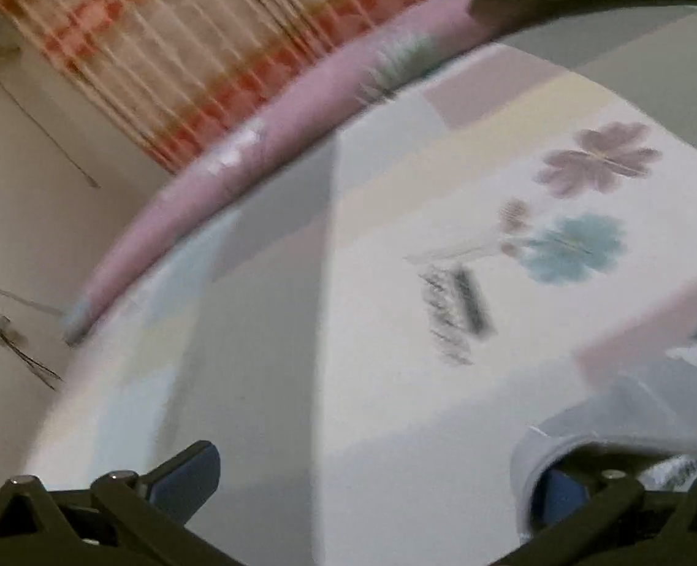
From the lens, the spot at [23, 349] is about 1.47 m away.
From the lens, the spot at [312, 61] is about 2.21 m away.
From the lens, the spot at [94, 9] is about 1.88 m away.
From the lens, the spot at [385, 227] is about 0.45 m away.
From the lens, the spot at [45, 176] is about 2.00 m away.
